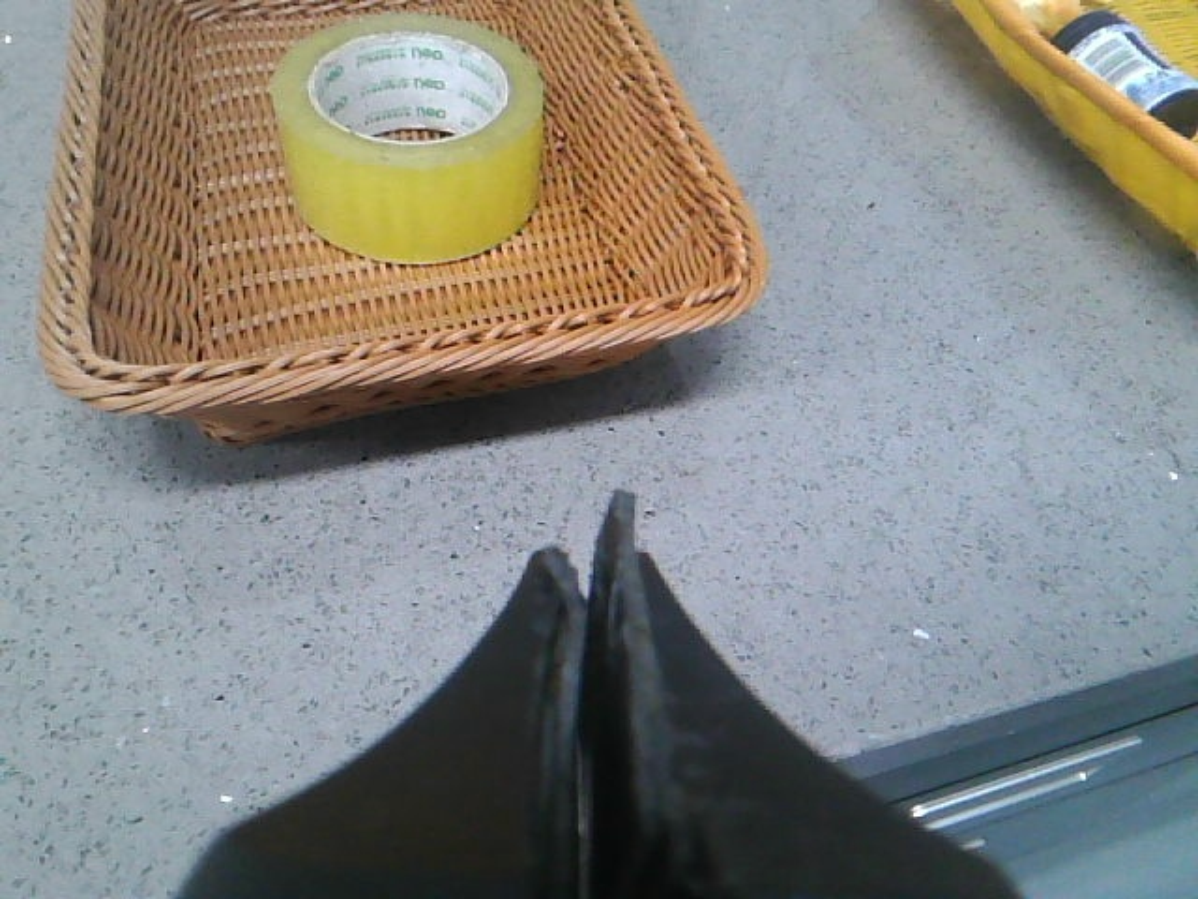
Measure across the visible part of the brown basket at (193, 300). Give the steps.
Physical span ≈ 24.4 cm
Opposite edges: (49, 221), (753, 221)
Apparent span = 753 - 49 = 704 px
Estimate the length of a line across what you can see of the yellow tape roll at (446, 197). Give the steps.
Physical span ≈ 10.3 cm
Opposite edges: (281, 137), (541, 137)
Apparent span = 541 - 281 = 260 px
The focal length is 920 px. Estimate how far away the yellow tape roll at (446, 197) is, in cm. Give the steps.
Depth = focal length × physical span / apparent span = 920 × 10.3 / 260 = 36.4 cm
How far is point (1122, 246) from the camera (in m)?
0.45
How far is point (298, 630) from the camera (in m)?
0.30
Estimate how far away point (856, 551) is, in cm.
33.5
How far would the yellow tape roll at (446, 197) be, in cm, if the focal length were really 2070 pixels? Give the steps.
Depth = focal length × physical span / apparent span = 2070 × 10.3 / 260 = 82.0 cm
